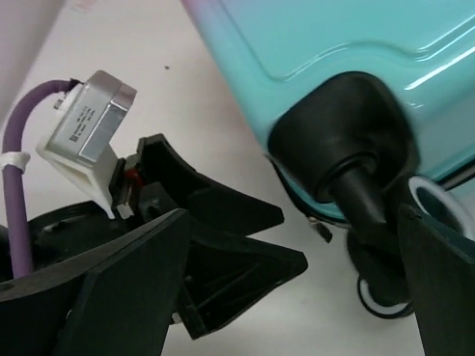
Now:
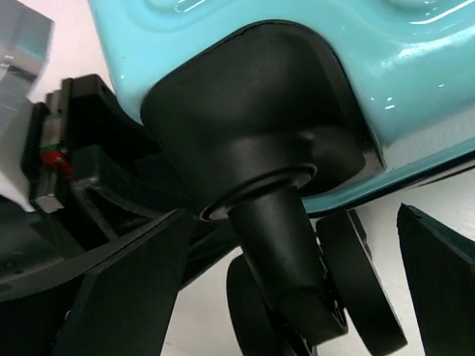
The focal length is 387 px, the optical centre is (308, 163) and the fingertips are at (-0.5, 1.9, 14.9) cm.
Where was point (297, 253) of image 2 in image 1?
[373, 204]
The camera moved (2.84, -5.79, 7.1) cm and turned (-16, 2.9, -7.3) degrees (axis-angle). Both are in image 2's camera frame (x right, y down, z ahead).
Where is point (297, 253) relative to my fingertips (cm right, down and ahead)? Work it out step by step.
Same point in image 1: (373, 204)
Lens distortion: small
Without the rotation = (373, 204) rotated by (16, -2.9, 7.3) degrees = (355, 102)
Shift in y = 102 - 253 = -151 px
Pixels from centre = 102 - 163 = -61 px
Depth = (focal length × move down - pixels from centre × move ahead) / shift = (387 × (-5.79) - (-61) × 7.1) / (-151) = (-2240.73 - (-433.1)) / (-151) = -1807.63 / (-151) = 12.0 cm
Right of the camera = (x - centre x) × depth / focal length = (297 - 308) × 12.0 / 387 = -0.3 cm
Down from the camera = (y - centre y) × depth / focal length = (253 - 163) × 12.0 / 387 = 2.8 cm
Offset = (right, down, depth) - fingertips = (-0.3, 2.8, 12.0) - (-0.5, 1.9, 14.9) = (0.2, 0.9, -2.9) cm
Between the fingers? maybe
